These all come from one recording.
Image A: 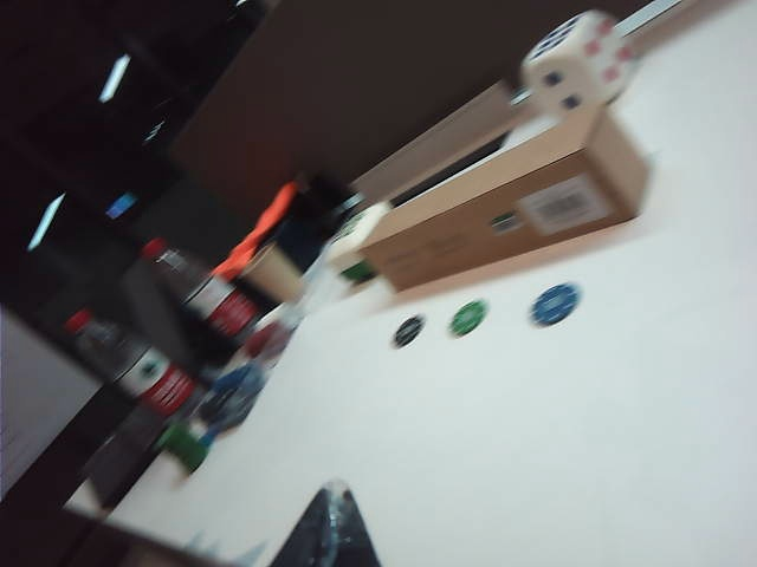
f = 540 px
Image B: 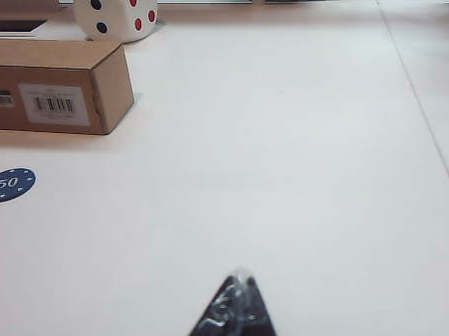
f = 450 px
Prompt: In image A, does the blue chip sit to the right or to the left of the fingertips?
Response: right

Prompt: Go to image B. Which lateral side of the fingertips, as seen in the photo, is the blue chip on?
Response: left

